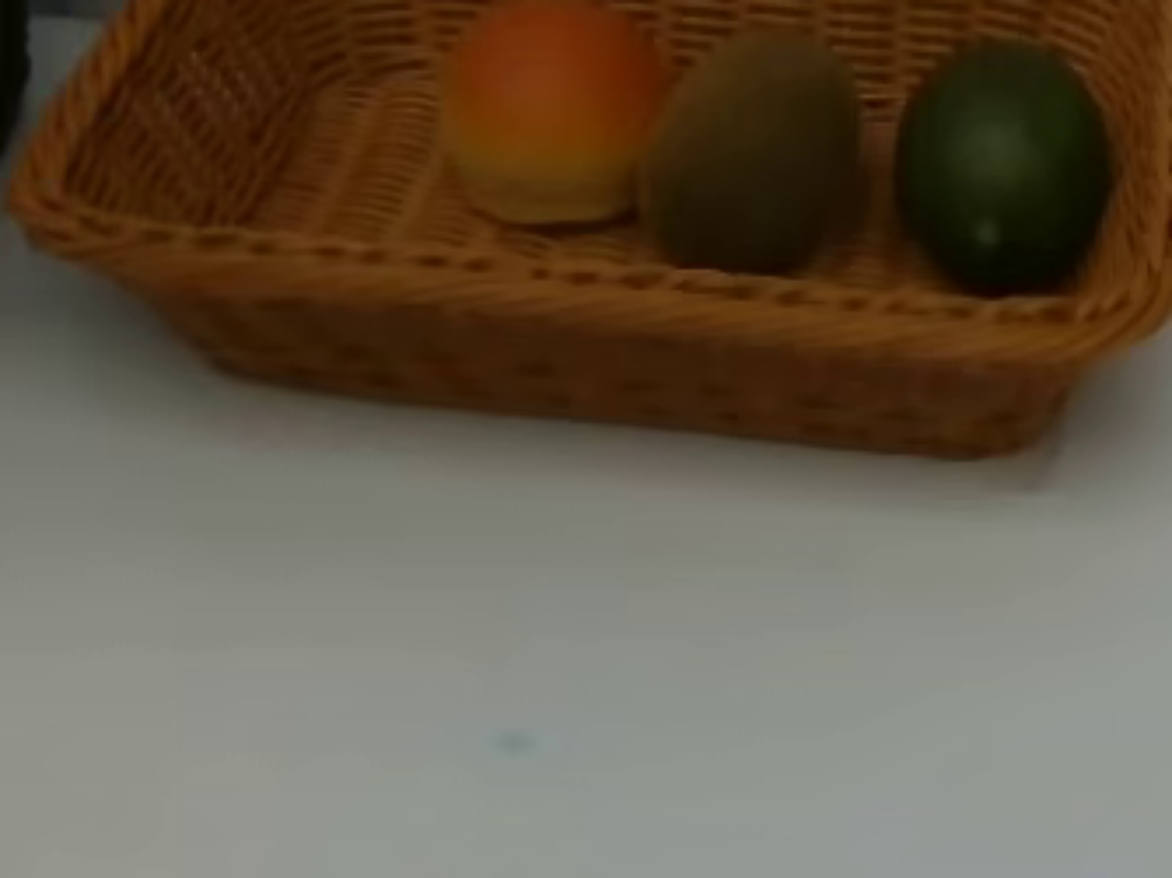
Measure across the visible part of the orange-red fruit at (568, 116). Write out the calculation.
True size ≈ 6.0 cm
Edges: (446, 78), (646, 141)
Apparent size = √((646 − 446)² + (141 − 78)²) = 210 px
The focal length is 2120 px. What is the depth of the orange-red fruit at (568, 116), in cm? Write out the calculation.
Distance = focal length × true size / apparent size = 2120 × 6.0 / 210 = 60.6 cm
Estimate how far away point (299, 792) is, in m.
0.491
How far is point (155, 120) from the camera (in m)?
0.588
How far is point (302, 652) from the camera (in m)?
0.521
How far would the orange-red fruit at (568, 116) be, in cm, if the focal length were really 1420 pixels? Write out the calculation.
Distance = focal length × true size / apparent size = 1420 × 6.0 / 210 = 40.6 cm
